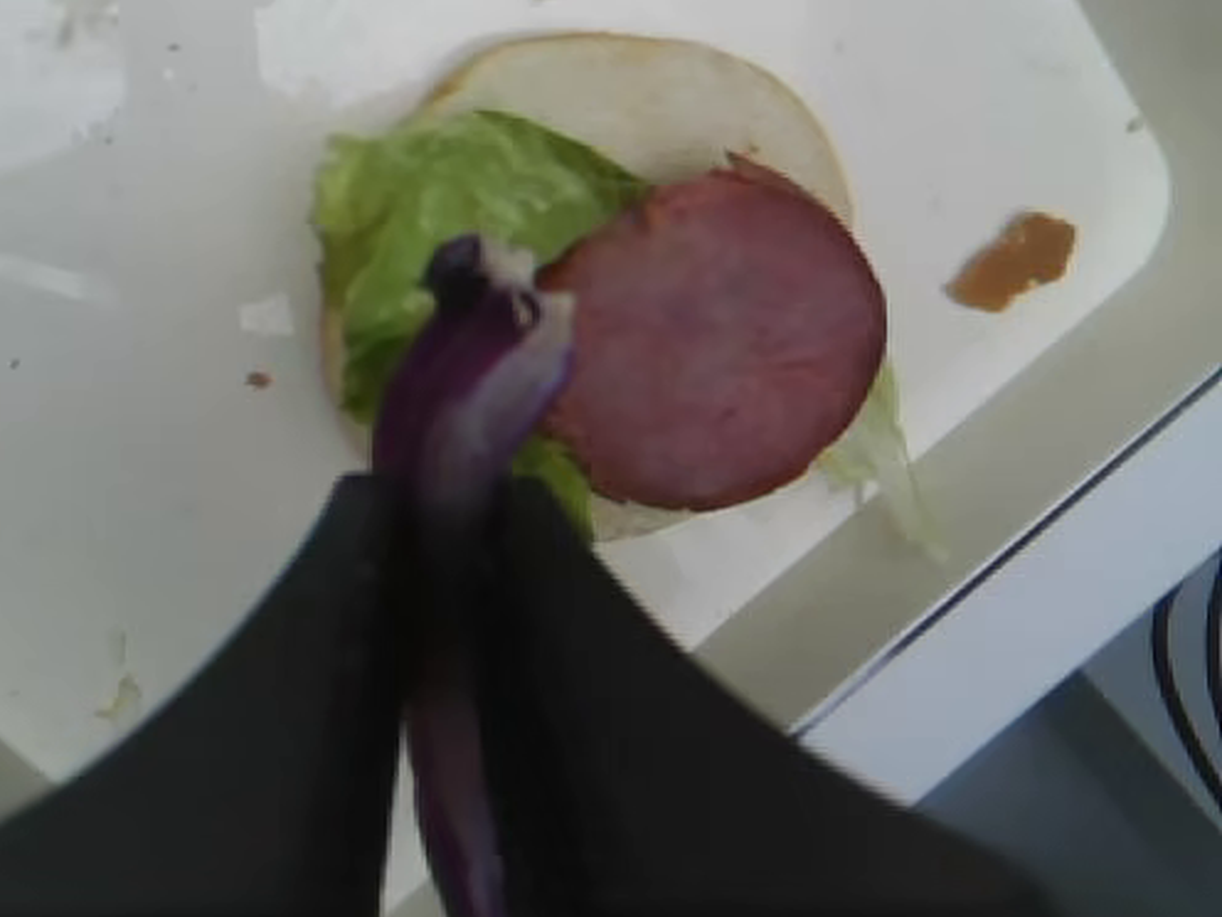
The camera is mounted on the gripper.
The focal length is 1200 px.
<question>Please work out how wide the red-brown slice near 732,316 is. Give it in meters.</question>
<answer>0.055 meters.</answer>
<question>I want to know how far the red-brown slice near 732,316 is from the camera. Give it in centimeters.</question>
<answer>19.2 centimeters.</answer>
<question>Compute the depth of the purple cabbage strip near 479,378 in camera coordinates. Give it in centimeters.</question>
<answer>11.1 centimeters.</answer>
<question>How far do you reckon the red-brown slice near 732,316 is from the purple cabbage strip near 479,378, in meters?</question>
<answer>0.092 meters.</answer>
